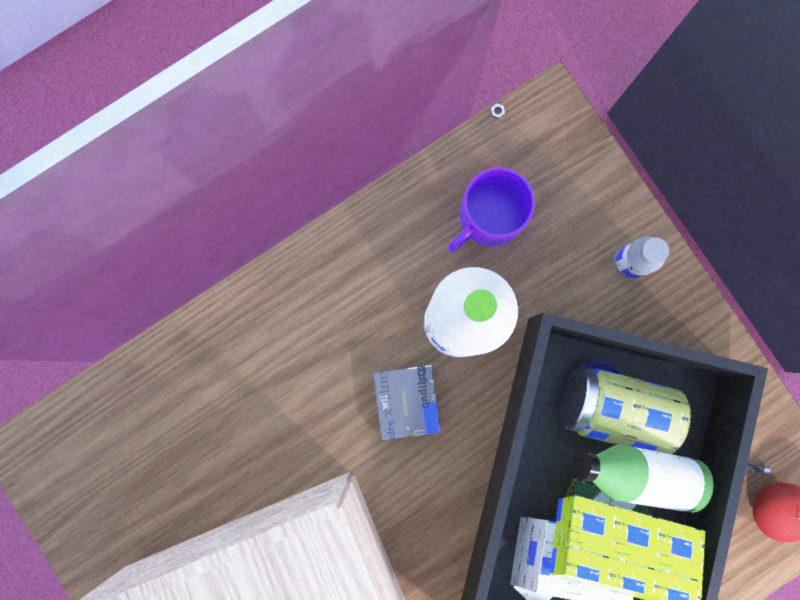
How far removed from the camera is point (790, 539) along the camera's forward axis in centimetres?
105.9

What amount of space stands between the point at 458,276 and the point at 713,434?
42.5cm

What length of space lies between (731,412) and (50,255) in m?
0.839

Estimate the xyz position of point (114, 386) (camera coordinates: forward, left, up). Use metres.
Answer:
(1.126, 0.359, -0.109)

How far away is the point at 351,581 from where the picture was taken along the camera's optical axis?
0.859 metres

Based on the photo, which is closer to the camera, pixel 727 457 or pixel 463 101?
pixel 727 457

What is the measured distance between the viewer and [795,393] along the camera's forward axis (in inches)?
80.51

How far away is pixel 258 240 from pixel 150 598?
93.5 cm

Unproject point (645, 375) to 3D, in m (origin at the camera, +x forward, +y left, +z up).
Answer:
(1.124, -0.308, -0.095)

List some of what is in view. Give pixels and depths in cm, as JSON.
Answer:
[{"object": "box", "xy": [406, 402], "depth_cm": 109.5}]

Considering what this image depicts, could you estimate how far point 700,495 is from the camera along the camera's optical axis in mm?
1014

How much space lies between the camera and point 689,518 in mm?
1101

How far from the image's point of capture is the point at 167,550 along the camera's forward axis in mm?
1088

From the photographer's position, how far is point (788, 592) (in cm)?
201.2

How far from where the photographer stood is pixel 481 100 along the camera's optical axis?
2.096 m

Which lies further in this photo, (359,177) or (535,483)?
(359,177)

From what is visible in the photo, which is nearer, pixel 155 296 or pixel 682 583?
pixel 682 583

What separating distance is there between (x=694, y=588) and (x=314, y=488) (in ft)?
1.477
